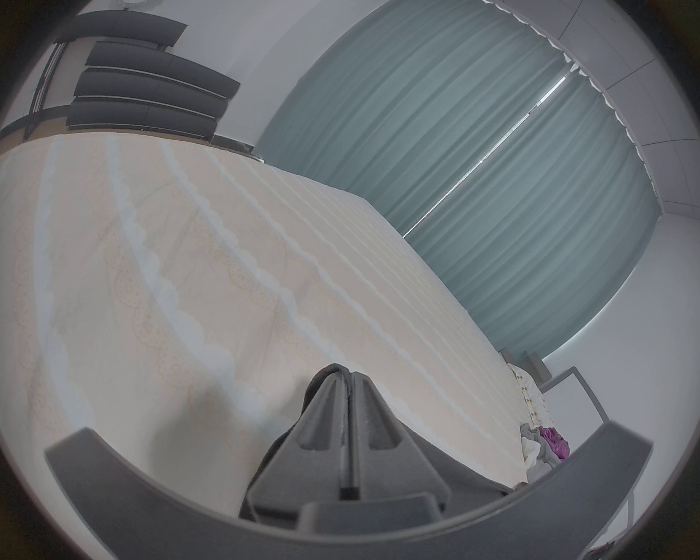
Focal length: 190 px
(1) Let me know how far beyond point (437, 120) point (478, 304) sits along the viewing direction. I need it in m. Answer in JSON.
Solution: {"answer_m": 0.307}
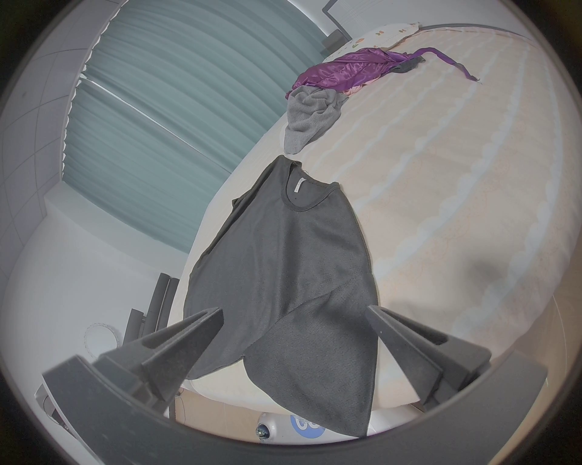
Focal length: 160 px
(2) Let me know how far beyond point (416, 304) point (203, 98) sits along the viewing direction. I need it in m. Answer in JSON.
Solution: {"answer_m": 0.983}
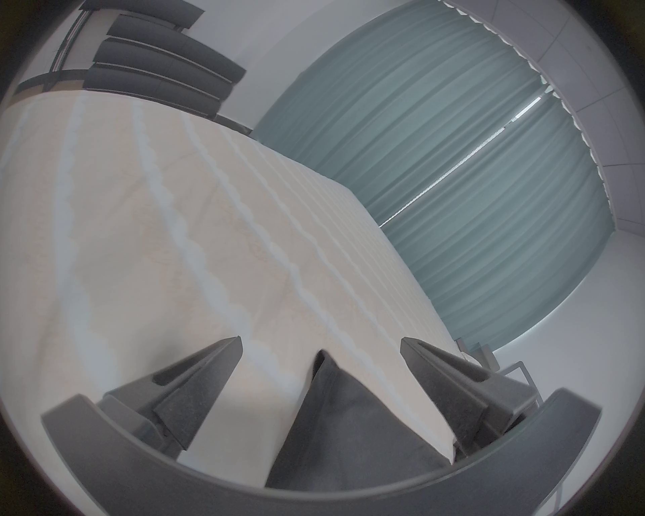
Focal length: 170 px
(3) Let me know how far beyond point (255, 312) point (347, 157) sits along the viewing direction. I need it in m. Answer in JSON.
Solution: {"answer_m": 1.227}
